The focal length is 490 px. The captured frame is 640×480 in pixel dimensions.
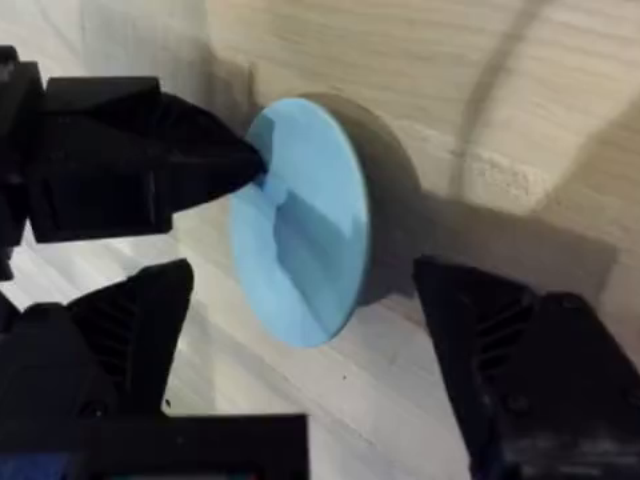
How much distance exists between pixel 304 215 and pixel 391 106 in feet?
0.201

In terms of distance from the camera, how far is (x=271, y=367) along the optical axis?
1.049 feet

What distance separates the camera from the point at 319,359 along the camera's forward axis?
288 mm

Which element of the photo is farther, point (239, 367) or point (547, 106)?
point (239, 367)

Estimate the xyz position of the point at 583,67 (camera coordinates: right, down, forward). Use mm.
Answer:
(84, -56, 160)

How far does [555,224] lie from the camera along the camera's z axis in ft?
0.597

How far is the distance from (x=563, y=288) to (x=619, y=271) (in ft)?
0.066

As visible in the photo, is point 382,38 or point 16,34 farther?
point 16,34

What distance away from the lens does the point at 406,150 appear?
207mm

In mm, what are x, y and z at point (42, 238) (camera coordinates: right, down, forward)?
(-113, -1, 193)

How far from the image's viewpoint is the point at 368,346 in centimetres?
26.1

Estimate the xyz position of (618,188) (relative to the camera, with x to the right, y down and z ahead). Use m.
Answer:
(0.099, -0.017, 0.166)

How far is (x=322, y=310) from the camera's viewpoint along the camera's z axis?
0.703 ft

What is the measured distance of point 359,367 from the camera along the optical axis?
0.270 meters

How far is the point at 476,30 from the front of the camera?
0.175 m

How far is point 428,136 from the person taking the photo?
0.654ft

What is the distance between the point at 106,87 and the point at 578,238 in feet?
0.691

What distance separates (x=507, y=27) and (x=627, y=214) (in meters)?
0.075

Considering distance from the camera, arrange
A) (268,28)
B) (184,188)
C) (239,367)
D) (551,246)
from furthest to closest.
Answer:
(239,367), (268,28), (184,188), (551,246)

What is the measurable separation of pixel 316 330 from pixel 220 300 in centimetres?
13.1

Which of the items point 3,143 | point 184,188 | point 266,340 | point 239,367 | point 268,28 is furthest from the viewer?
point 239,367

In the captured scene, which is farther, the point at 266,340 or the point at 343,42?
the point at 266,340

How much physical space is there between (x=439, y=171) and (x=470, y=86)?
35mm
